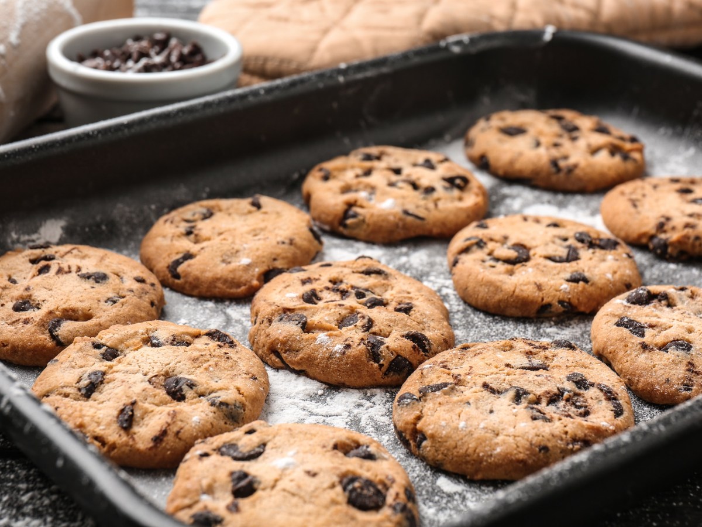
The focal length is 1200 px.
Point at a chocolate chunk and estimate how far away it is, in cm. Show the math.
Pixel: (241, 454)
Opposite edges: (217, 450), (264, 451)
Size in the image = sqrt((264 - 217)**2 + (451 - 450)**2) = 47 px
True size ~ 1.5 cm
Depth = focal length * true size / size in the image = 1200 * 1.5 / 47 = 38.3 cm
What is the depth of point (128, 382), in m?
0.398
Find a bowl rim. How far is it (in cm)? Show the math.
Pixel: (137, 25)
Opposite edges: (46, 53), (241, 49)
Size in the image = sqrt((241 - 46)**2 + (53 - 49)**2) = 195 px
True size ~ 8.6 cm
Depth = focal length * true size / size in the image = 1200 * 8.6 / 195 = 52.9 cm
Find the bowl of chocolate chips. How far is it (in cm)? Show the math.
Pixel: (139, 66)
Opposite edges: (50, 76), (240, 53)
Size in the image = sqrt((240 - 50)**2 + (76 - 53)**2) = 191 px
True size ~ 8.4 cm
Depth = focal length * true size / size in the image = 1200 * 8.4 / 191 = 52.8 cm
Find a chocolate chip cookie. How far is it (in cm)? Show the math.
Pixel: (508, 406)
Opposite edges: (392, 418), (626, 396)
Size in the image = sqrt((626 - 392)**2 + (418 - 396)**2) = 235 px
True size ~ 7.7 cm
Depth = focal length * true size / size in the image = 1200 * 7.7 / 235 = 39.3 cm
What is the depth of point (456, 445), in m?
0.383
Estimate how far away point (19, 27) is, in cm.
53.3
